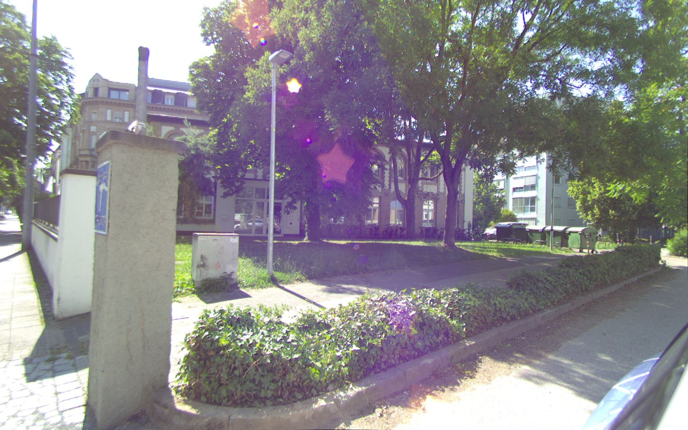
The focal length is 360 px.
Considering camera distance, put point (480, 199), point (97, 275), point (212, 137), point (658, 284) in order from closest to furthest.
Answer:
point (97, 275)
point (658, 284)
point (212, 137)
point (480, 199)

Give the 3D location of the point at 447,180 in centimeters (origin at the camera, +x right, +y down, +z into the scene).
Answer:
(448, -121, 1475)

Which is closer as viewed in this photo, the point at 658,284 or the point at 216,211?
the point at 658,284

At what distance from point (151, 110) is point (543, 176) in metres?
57.4

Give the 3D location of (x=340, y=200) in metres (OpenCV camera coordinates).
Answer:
(0.04, -0.40, 13.90)

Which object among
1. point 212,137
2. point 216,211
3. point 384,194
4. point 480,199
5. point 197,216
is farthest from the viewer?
point 480,199

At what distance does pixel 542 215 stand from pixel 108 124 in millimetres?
61246

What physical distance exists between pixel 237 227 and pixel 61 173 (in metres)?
64.3

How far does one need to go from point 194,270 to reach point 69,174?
2679 inches

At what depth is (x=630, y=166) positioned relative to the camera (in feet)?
32.9

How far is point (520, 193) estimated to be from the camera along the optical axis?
54904mm

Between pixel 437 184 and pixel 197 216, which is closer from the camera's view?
pixel 197 216

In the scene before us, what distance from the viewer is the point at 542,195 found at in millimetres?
51049

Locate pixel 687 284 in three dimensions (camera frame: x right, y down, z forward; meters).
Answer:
(9.69, 1.96, 9.89)

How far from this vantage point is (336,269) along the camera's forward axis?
29.1 ft

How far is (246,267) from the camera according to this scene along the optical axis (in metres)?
8.18

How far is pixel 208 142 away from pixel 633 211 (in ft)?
120

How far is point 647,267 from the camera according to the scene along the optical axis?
11.7 m

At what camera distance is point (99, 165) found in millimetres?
38805

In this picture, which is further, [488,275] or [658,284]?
[658,284]

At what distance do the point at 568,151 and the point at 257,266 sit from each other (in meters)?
8.04

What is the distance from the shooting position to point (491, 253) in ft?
47.8

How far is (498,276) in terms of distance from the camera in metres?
8.82
